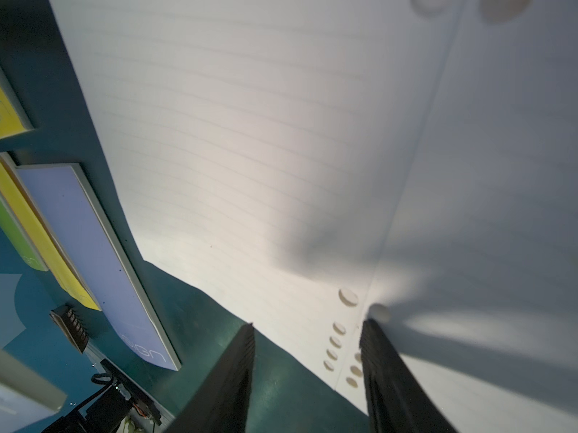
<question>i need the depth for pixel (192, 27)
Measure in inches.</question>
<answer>Roughly 3in from the viewpoint.</answer>
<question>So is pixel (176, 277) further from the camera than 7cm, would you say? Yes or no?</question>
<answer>Yes.</answer>
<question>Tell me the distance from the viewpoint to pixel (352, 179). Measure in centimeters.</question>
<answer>Estimated at 7cm.</answer>
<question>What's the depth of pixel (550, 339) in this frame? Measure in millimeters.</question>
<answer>60mm.</answer>
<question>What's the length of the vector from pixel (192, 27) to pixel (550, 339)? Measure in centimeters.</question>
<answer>It comes to 13cm.</answer>
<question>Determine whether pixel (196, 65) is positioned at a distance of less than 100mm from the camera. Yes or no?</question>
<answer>Yes.</answer>
